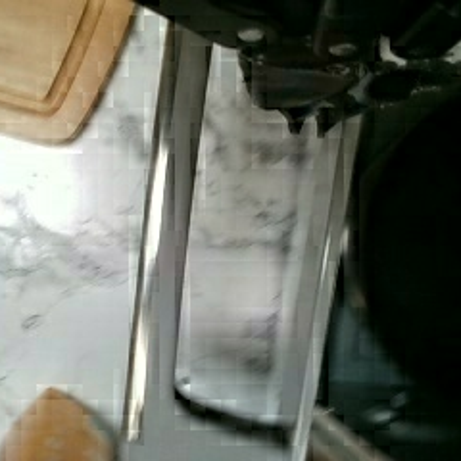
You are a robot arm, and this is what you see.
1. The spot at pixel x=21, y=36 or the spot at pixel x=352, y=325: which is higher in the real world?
the spot at pixel x=352, y=325
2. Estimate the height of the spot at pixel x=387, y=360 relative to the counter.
approximately 1.9in
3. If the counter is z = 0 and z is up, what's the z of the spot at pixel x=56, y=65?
approximately 0.7in
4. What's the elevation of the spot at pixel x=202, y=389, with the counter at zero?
approximately 0.0in
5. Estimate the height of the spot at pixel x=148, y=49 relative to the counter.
approximately 0.0in
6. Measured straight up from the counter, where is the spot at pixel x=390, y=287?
approximately 1.9in
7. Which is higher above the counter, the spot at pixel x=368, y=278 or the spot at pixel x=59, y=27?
the spot at pixel x=368, y=278
